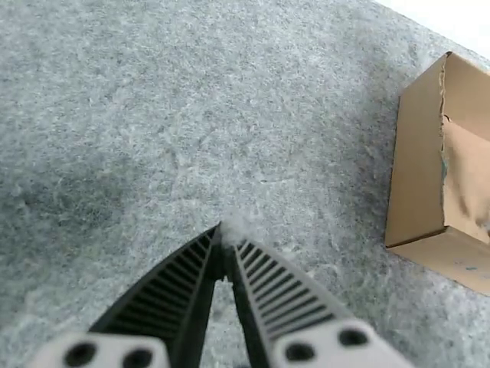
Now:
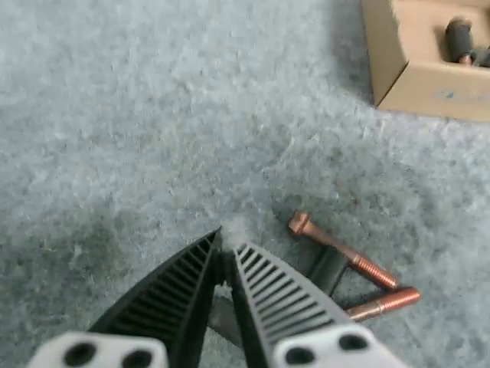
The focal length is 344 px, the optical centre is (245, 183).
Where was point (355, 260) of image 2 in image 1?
out of view
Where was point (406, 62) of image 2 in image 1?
[443, 226]
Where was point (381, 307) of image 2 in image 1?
out of view
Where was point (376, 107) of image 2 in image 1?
[386, 246]
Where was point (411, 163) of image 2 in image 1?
[407, 332]
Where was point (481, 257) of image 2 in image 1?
out of view
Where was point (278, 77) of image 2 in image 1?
[290, 172]
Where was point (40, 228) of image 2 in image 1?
out of view
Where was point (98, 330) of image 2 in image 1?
on the gripper
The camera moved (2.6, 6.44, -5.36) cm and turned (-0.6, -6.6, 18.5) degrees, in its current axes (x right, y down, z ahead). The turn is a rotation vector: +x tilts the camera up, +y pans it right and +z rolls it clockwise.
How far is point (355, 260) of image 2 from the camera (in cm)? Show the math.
In image 1: out of view, so can't triangulate
Depth by eye ≈ 21.3 cm
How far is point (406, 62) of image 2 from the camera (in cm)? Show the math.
In image 1: (443, 226)
Lens distortion: small
With the camera's turn undone = (443, 226) rotated by (0.6, 6.6, -18.5) degrees = (502, 149)
Parallax in x = 502 − 406 = 96 px
Pixels from centre = 502 − 245 = 257 px
Depth = (focal length × move right − pixels from centre × move ahead) ÷ parallax = (344 × 2.6 − 257 × (-5.36)) ÷ 96 = (894.4 − (-1377.52)) ÷ 96 = 2271.92 ÷ 96 = 23.7 cm
